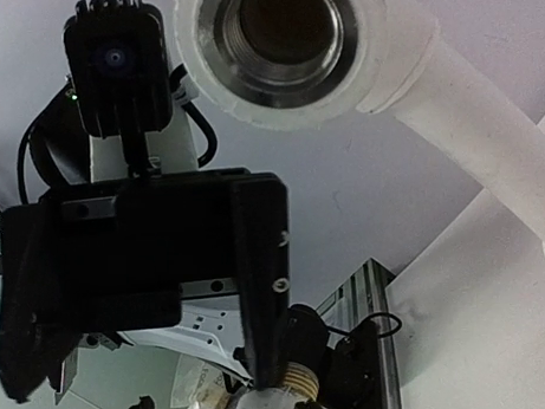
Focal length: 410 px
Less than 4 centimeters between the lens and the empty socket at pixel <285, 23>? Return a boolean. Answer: false
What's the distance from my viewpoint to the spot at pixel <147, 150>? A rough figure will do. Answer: That's 17 centimeters.
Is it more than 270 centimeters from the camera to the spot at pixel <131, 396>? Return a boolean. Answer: false
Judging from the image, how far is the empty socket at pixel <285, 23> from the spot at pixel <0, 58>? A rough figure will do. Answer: Estimated: 60 centimeters.
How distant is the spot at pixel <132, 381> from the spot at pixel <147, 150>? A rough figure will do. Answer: ~145 centimeters
